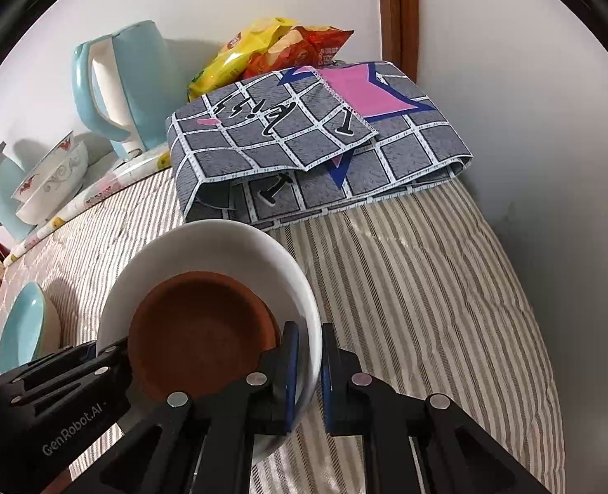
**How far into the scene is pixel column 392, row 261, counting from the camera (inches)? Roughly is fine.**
7 inches

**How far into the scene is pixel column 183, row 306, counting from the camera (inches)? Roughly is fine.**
4 inches

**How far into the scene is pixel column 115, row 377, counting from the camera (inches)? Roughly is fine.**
3 inches

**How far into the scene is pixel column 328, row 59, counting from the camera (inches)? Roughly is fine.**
11 inches

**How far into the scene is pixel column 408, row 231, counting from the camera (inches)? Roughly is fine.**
7 inches

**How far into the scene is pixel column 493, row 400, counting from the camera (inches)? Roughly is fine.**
4 inches

